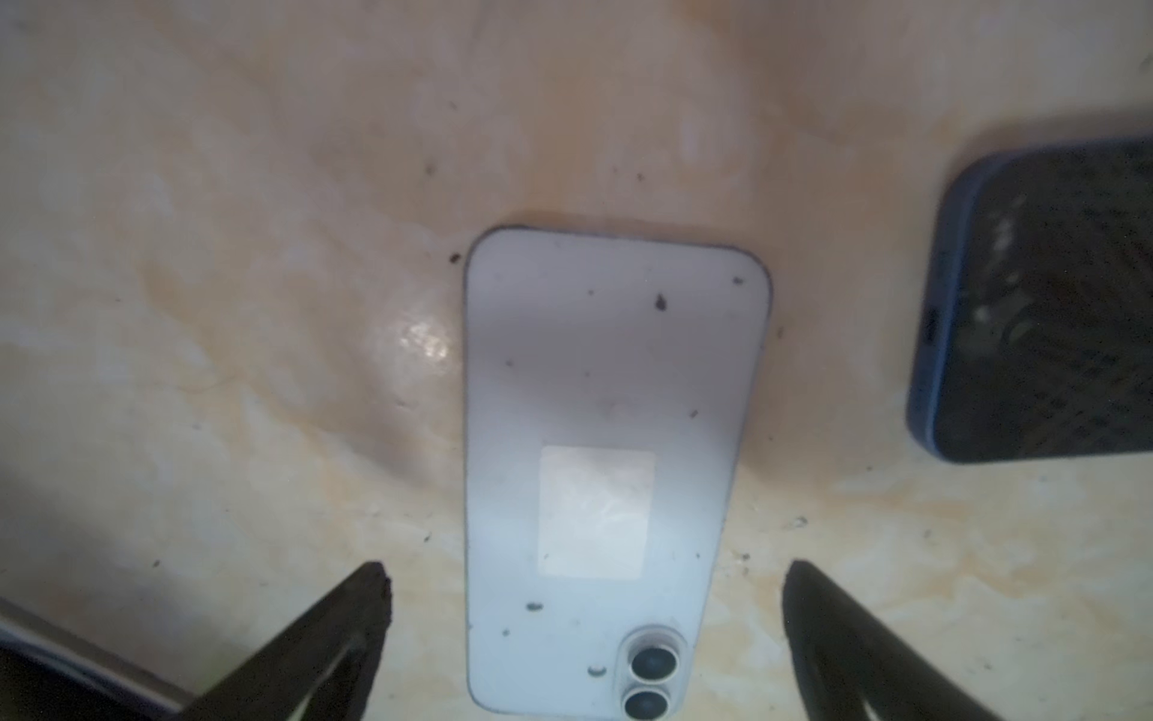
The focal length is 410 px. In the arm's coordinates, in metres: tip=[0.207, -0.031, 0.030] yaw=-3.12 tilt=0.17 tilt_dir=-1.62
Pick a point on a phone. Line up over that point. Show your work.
Phone: at (614, 331)
Going straight down, the gripper lands at: (580, 531)
Offset right in the image: about 0.009 m
Offset up in the image: about 0.052 m
Image right, in the arm's axes = (cos(yaw), sin(yaw)) = (cos(-3.12), sin(-3.12)) = (-1.000, -0.022)
Image up, in the arm's axes = (-sin(yaw), cos(yaw)) = (0.022, -1.000)
Move = offset right * image right + offset up * image up = 0.009 * (-1.000, -0.022) + 0.052 * (0.022, -1.000) = (-0.008, -0.052) m
Goal = tip + move = (0.207, -0.031) + (-0.008, -0.052) = (0.199, -0.083) m
Length of the move = sqrt((-0.008)^2 + (-0.052)^2) = 0.053 m
Lined up to begin with (within 0.02 m)? 0.053 >= 0.02, so no
